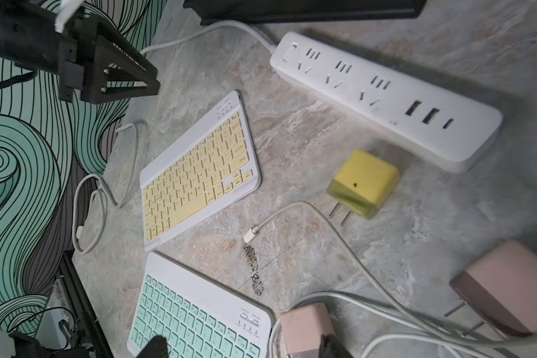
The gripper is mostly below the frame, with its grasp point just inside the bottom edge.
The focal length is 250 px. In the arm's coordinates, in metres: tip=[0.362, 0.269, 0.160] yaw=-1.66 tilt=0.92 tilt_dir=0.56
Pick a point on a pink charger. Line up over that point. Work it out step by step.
Pink charger: at (304, 332)
Spot straight below the gripper: (355, 305)
Offset right in the picture ≈ -0.038 m
Offset up in the picture ≈ -0.022 m
Picture right, in the arm's axes = (cos(yaw), sin(yaw)) = (cos(-1.66), sin(-1.66)) = (-0.089, -0.996)
Picture up, in the arm's axes = (-sin(yaw), cos(yaw)) = (0.996, -0.089)
Move = offset right × picture right + offset up × picture up = -0.038 × (-0.089, -0.996) + (-0.022) × (0.996, -0.089) = (-0.019, 0.040) m
Target = tip + move = (0.362, 0.269) + (-0.019, 0.040) = (0.343, 0.309) m
Length of the move = √((-0.019)² + 0.040²) = 0.044 m
Lined up already (within 0.02 m)? 0.044 ≥ 0.02, so no
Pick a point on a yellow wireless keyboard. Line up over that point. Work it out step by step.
Yellow wireless keyboard: at (197, 169)
Spot straight below the gripper: (355, 305)
Offset right in the picture ≈ -0.208 m
Offset up in the picture ≈ 0.161 m
Picture right, in the arm's axes = (cos(yaw), sin(yaw)) = (cos(-1.66), sin(-1.66)) = (-0.089, -0.996)
Picture up, in the arm's axes = (-sin(yaw), cos(yaw)) = (0.996, -0.089)
Move = offset right × picture right + offset up × picture up = -0.208 × (-0.089, -0.996) + 0.161 × (0.996, -0.089) = (0.179, 0.193) m
Target = tip + move = (0.362, 0.269) + (0.179, 0.193) = (0.541, 0.462) m
Length of the move = √(0.179² + 0.193²) = 0.263 m
Lined up already (within 0.02 m)? 0.263 ≥ 0.02, so no
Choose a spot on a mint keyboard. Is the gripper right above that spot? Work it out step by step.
Mint keyboard: at (202, 344)
Spot straight below the gripper: (355, 305)
Offset right in the picture ≈ -0.184 m
Offset up in the picture ≈ -0.060 m
Picture right, in the arm's axes = (cos(yaw), sin(yaw)) = (cos(-1.66), sin(-1.66)) = (-0.089, -0.996)
Picture up, in the arm's axes = (-sin(yaw), cos(yaw)) = (0.996, -0.089)
Move = offset right × picture right + offset up × picture up = -0.184 × (-0.089, -0.996) + (-0.060) × (0.996, -0.089) = (-0.043, 0.189) m
Target = tip + move = (0.362, 0.269) + (-0.043, 0.189) = (0.319, 0.458) m
Length of the move = √((-0.043)² + 0.189²) = 0.194 m
Lined up (within 0.02 m)? 0.194 ≥ 0.02, so no
